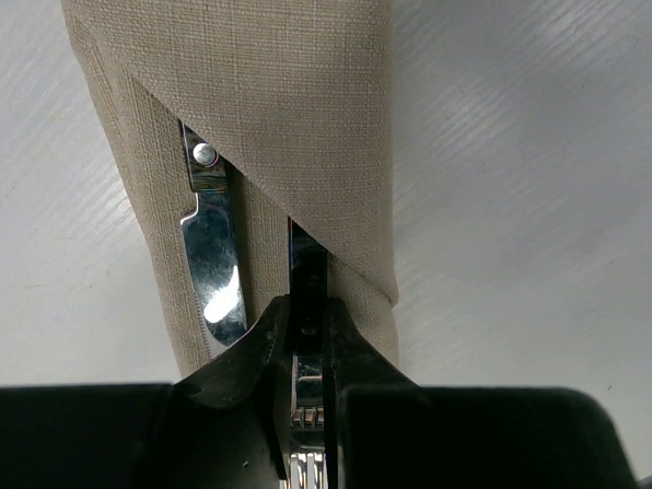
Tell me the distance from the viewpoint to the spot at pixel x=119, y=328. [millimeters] 178 mm
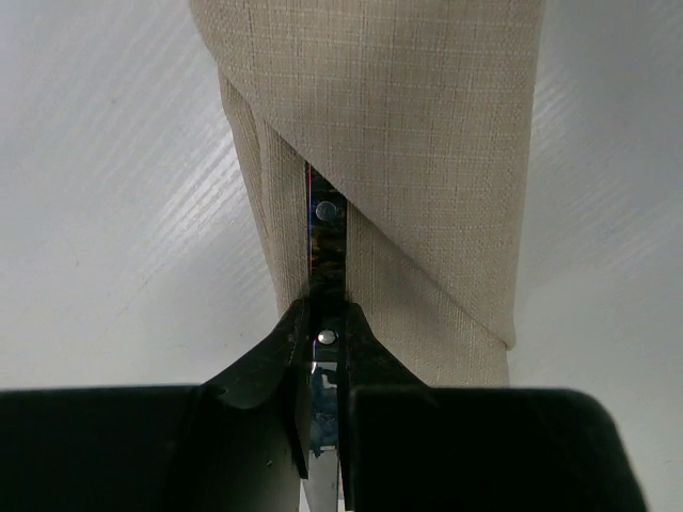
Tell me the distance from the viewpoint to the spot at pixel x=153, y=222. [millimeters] 154 mm
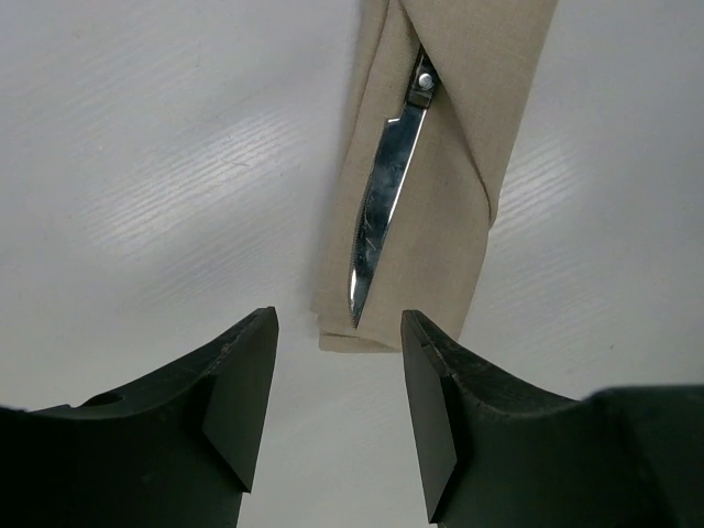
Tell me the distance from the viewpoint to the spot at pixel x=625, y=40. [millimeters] 222 mm
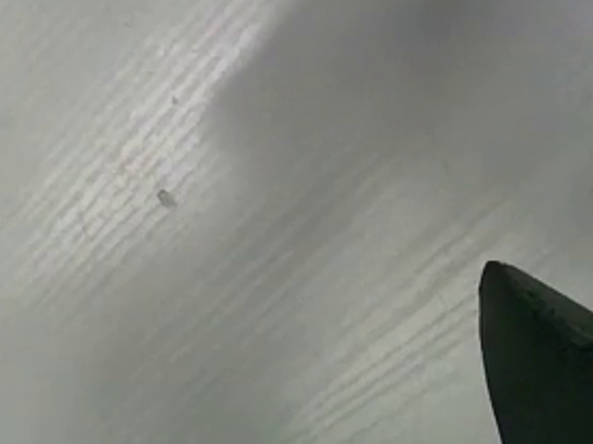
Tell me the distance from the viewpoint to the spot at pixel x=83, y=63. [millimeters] 203 mm
